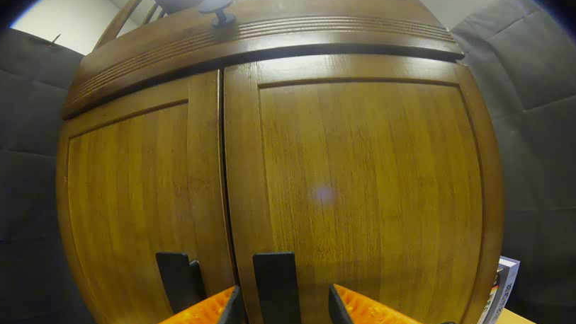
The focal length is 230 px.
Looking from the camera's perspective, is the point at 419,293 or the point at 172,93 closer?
the point at 419,293

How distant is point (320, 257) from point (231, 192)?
8.3 centimetres

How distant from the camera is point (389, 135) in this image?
0.513ft

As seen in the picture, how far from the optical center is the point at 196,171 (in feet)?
0.544

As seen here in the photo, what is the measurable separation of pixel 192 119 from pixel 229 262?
0.143m

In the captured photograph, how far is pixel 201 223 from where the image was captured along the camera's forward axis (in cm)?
15.8

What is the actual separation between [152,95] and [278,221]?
0.642ft

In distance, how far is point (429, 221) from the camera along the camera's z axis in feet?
0.463

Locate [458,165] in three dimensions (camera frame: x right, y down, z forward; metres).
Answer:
(0.152, -0.001, 0.162)

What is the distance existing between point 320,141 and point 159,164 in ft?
0.477

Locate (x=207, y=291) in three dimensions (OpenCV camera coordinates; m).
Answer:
(-0.065, 0.116, 0.146)

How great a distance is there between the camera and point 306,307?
0.139 m

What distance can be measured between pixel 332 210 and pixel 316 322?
0.106m

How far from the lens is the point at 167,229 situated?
0.161 metres

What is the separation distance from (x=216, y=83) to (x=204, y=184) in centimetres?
10.9

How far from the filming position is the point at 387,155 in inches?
6.05

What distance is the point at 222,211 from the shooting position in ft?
0.517

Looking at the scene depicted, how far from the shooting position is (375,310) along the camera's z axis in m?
0.086

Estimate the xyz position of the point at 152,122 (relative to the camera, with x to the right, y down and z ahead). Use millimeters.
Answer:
(-134, -49, 197)
